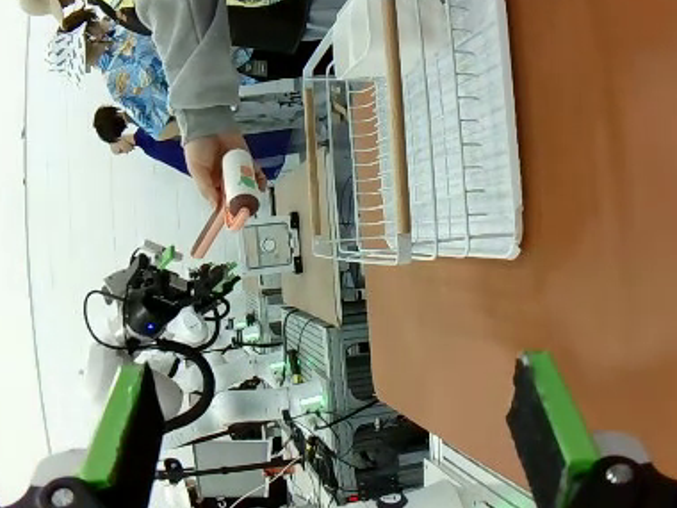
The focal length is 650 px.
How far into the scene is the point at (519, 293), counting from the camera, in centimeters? That's 69.1 cm.
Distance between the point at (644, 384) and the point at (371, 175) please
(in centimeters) 76.3 cm
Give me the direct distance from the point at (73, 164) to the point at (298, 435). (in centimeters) 189.9 cm
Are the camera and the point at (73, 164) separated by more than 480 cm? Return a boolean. false
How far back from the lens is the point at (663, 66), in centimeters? 43.6 cm, roughly.
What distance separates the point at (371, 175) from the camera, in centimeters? The camera is 118.5 cm from the point at (371, 175).
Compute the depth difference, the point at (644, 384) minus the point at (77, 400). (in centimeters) Around -272.8 cm, I think.
